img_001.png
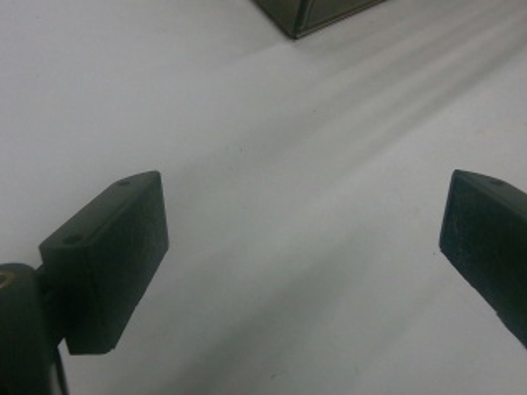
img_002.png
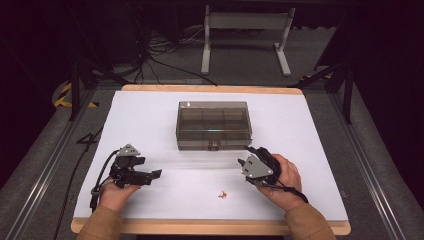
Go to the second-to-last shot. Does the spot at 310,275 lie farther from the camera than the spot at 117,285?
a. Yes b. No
a
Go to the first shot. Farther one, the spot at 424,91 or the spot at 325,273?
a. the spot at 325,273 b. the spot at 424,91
b
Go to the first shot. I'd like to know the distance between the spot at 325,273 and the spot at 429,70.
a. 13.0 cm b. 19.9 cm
a
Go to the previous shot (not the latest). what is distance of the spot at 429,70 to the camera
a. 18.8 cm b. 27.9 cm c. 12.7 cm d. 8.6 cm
a
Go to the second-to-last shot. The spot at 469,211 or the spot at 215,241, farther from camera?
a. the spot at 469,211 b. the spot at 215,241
b
